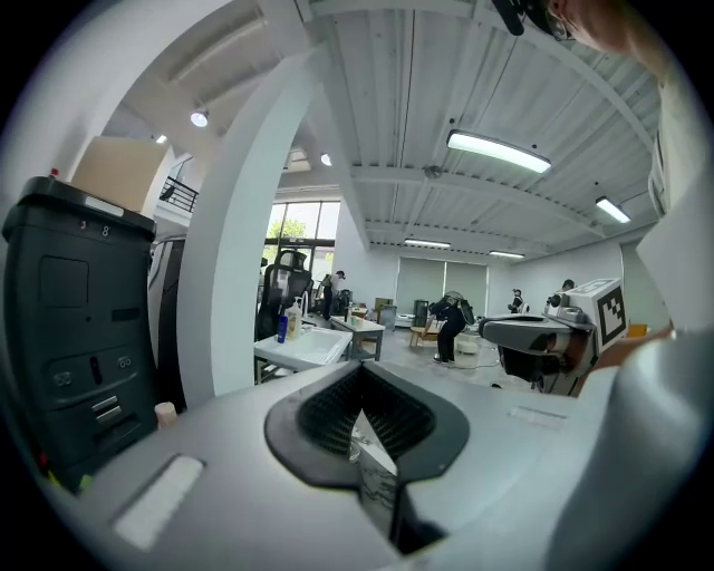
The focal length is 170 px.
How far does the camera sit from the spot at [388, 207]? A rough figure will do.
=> 124in
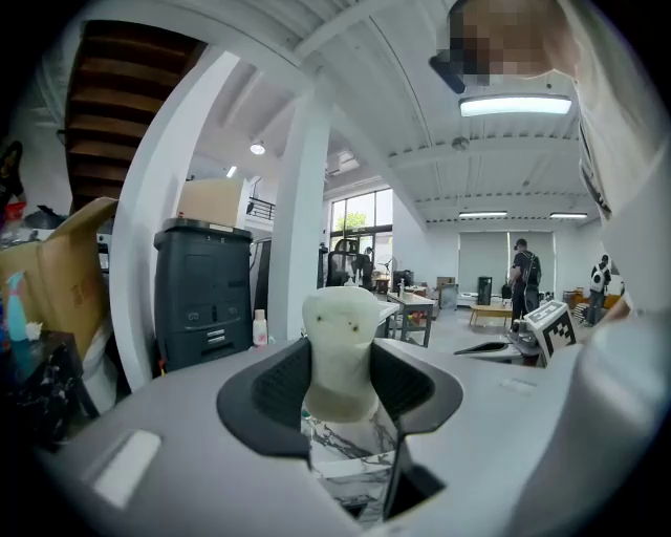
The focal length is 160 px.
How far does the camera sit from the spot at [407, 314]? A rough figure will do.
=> 67in
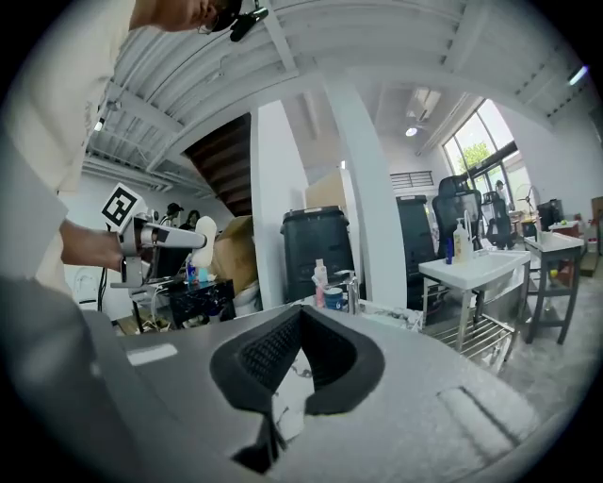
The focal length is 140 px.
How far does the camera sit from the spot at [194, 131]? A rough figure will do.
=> 51in
